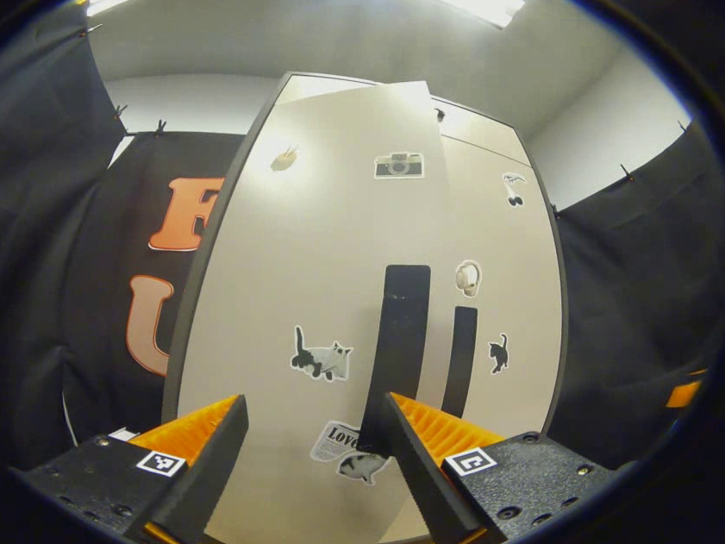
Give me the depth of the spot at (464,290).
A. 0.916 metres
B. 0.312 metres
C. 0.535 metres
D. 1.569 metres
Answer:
B
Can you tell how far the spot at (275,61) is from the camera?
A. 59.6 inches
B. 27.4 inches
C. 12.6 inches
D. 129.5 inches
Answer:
A
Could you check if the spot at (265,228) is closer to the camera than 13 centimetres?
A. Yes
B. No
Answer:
B
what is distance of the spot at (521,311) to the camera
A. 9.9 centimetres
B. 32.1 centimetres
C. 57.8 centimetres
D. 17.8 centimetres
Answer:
B
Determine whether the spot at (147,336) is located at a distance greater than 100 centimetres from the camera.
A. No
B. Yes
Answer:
A
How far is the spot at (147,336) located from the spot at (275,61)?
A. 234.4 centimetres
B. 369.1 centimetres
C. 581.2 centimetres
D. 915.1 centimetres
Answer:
A
